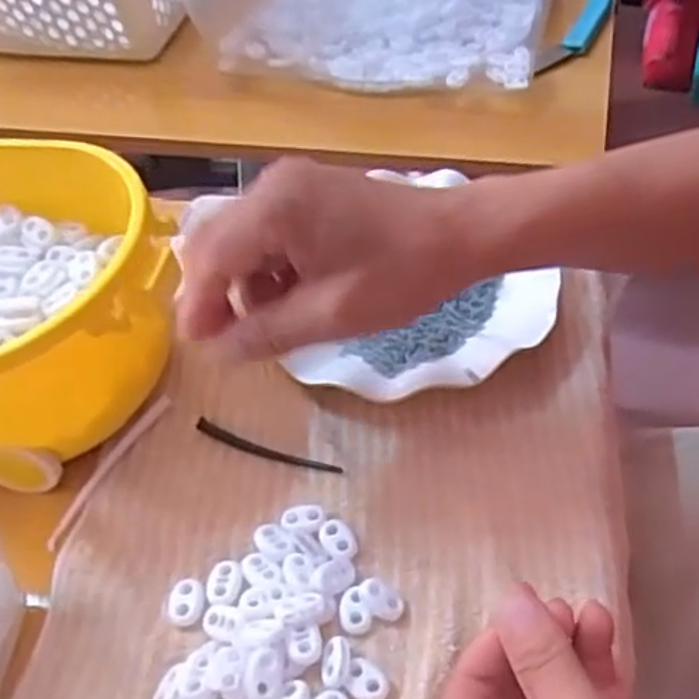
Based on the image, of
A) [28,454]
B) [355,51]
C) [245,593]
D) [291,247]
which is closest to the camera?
[291,247]

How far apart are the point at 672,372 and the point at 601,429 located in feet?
2.19

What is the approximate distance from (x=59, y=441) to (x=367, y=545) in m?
0.16

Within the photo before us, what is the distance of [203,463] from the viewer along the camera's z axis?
0.46m

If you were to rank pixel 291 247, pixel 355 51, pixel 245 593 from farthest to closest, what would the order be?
pixel 355 51, pixel 245 593, pixel 291 247

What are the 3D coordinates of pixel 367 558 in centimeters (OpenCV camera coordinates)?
(1.0, 10.0, 40.3)

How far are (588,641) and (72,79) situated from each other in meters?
0.62

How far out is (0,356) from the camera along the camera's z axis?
377 mm

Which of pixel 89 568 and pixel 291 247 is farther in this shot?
pixel 89 568

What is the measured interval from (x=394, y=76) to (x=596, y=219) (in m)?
0.34

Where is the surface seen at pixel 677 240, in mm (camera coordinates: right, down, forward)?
(154, -52, 376)

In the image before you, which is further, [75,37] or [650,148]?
[75,37]

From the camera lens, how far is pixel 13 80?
0.75 meters

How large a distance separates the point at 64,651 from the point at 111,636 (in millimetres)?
20

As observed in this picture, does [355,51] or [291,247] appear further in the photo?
[355,51]

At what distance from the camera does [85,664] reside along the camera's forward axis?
392 mm

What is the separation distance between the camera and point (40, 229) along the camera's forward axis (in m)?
0.50

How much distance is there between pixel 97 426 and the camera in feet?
1.47

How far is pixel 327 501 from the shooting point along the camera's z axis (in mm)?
426

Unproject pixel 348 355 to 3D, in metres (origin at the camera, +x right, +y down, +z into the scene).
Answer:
(0.001, 0.003, 0.459)

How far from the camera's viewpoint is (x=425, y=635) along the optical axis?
368mm

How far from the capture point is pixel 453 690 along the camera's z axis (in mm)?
302

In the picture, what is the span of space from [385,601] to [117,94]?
0.49 metres
